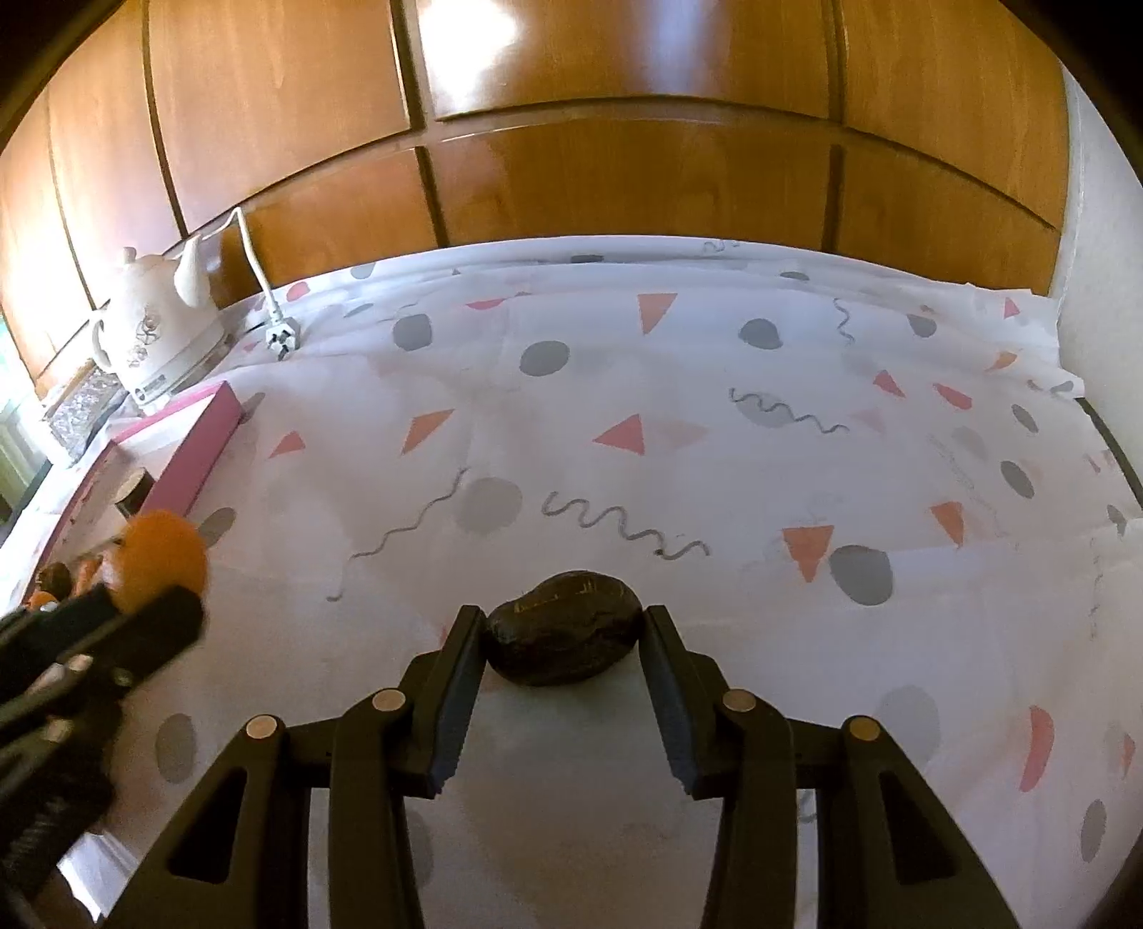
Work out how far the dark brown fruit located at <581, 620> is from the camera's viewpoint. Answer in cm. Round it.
11
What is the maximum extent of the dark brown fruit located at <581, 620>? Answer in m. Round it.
0.04
